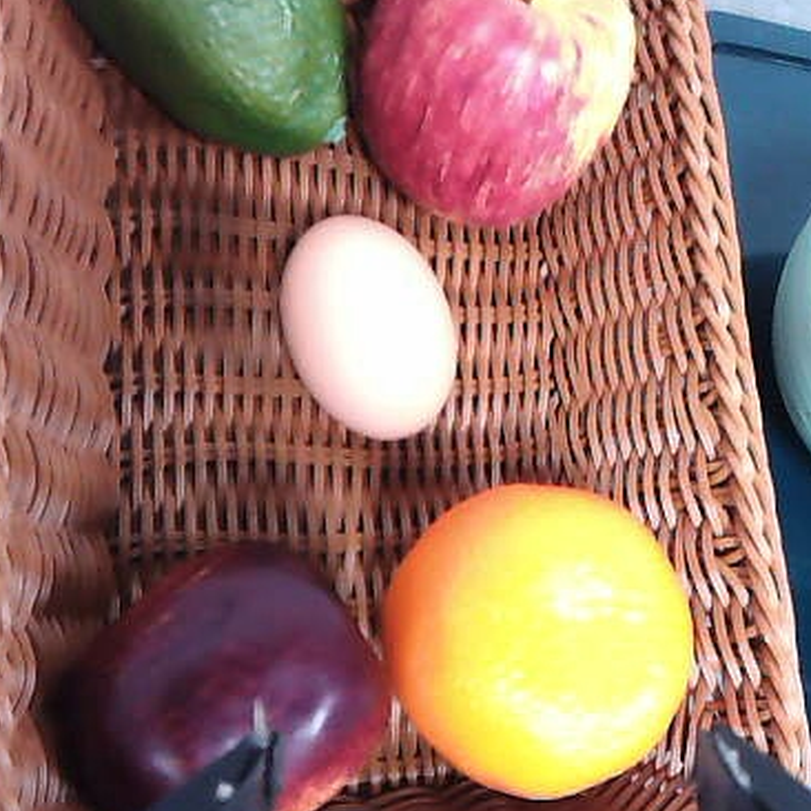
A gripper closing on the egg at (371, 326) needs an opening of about 1.6 inches.
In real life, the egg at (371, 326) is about 2.3 inches long.
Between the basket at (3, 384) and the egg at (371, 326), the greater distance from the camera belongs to the egg.
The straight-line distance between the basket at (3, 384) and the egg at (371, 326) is 3.4 inches.
